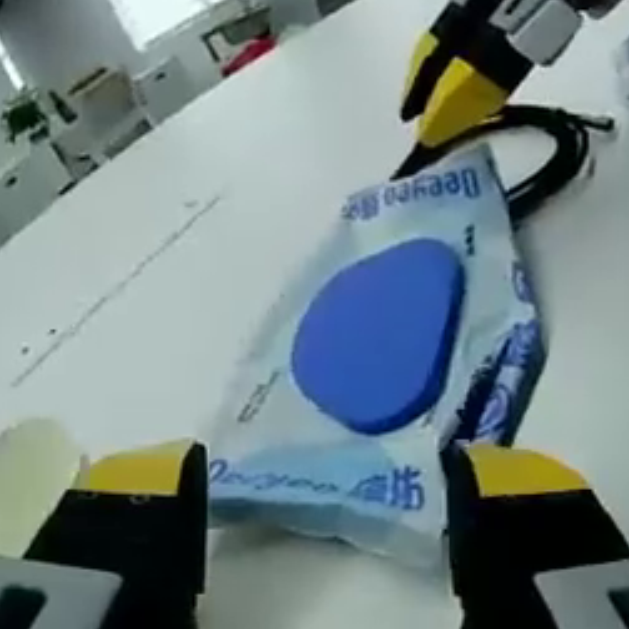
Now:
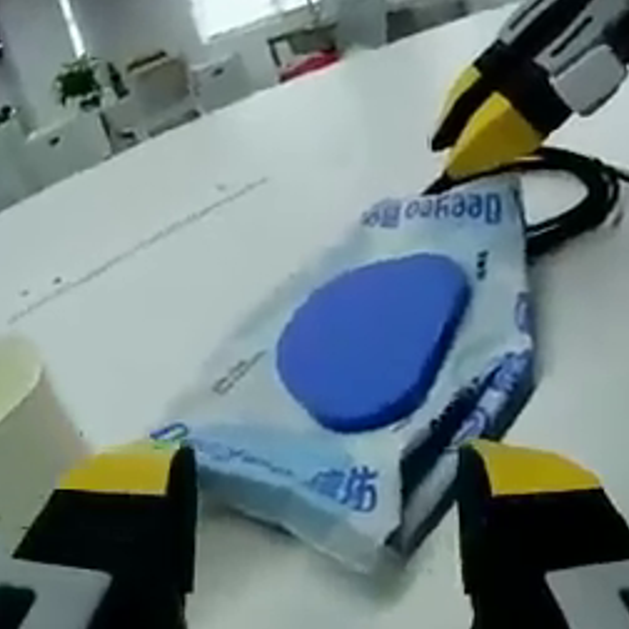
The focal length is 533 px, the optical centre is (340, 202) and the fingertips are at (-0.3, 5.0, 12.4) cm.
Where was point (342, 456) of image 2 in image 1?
[381, 460]
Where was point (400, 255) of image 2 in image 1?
[389, 246]
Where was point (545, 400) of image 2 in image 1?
[557, 368]
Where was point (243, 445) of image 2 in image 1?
[283, 470]
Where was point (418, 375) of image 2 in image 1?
[433, 364]
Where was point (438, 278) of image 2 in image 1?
[430, 262]
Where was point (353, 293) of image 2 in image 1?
[351, 292]
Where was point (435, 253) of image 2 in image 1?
[422, 237]
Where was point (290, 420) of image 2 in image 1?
[322, 433]
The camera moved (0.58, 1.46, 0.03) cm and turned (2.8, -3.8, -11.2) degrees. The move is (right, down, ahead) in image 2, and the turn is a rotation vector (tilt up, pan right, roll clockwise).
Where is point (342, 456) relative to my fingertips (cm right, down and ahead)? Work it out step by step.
Match in image 1: (381, 460)
Lens distortion: too large to triangulate
Estimated depth ≈ 16.5 cm
Right of the camera ≈ 0.1 cm
Down from the camera ≈ 8.5 cm
Offset = (right, down, depth) - fingertips = (0.1, 8.5, 16.5) - (-0.3, 5.0, 12.4) = (0.4, 3.5, 4.1) cm
Is that point where the fingertips would close? no
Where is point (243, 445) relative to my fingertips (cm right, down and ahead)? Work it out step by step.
Match in image 1: (283, 470)
Lens distortion: noticeable, but triangulation still works here
With the camera's turn undone = (283, 470) rotated by (-2.8, 3.8, 11.2) degrees = (263, 488)
Parallax in y = 488 - 445 = 43 px
Pixels from centre = 488 - 202 = 286 px
Depth = (focal length * move down - pixels from centre * move ahead) / parallax = (533 * 1.46 - 286 * 0.03) / 43 = (778.18 - 8.58) / 43 = 769.6 / 43 = 17.9 cm
Right of the camera ≈ -3.6 cm
Down from the camera ≈ 8.9 cm
Offset = (right, down, depth) - fingertips = (-3.6, 8.9, 17.9) - (-0.3, 5.0, 12.4) = (-3.3, 3.9, 5.5) cm
Is that point where the fingertips would close? no
